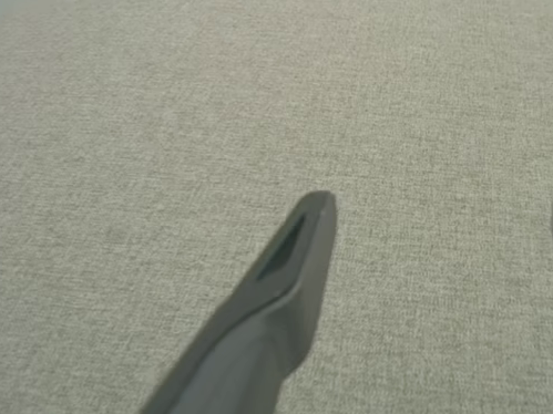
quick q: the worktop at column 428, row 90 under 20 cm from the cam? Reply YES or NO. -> NO
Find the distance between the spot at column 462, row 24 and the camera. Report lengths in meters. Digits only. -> 0.319
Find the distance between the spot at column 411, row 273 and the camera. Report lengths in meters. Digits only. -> 0.195
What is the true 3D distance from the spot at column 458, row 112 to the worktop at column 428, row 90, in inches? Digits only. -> 1.0
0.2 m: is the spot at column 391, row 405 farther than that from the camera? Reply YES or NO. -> NO
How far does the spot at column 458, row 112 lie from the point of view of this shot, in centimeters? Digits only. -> 25.3
